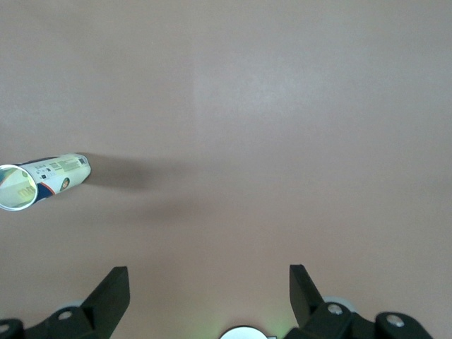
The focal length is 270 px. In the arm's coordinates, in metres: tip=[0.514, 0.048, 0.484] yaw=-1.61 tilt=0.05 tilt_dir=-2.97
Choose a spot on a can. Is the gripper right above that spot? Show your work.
Can: pixel (37, 188)
Spot straight below the gripper: (219, 162)
Gap right in the image ≈ -0.295 m
Gap up in the image ≈ -0.013 m
Image right, in the arm's axes = (cos(yaw), sin(yaw)) = (cos(-1.61), sin(-1.61)) = (-0.039, -0.999)
Image up, in the arm's axes = (-sin(yaw), cos(yaw)) = (0.999, -0.039)
Move = gap right · image right + gap up · image up = -0.295 · (-0.039, -0.999) + (-0.013) · (0.999, -0.039) = (-0.001, 0.295) m
Goal = tip + move = (0.514, 0.048) + (-0.001, 0.295) = (0.513, 0.343) m
Distance to move = √((-0.001)² + 0.295²) = 0.295 m
Lined up (within 0.02 m)? 0.295 ≥ 0.02, so no
